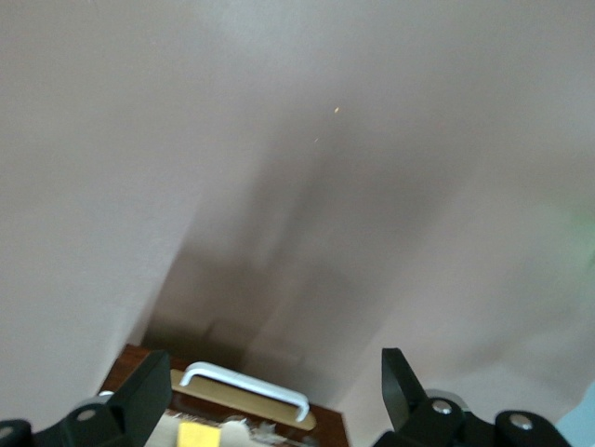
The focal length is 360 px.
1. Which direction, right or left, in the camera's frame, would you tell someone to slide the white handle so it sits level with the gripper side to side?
Right.
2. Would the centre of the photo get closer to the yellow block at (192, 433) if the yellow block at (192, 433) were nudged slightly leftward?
No.
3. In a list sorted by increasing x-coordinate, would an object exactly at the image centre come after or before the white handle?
After.
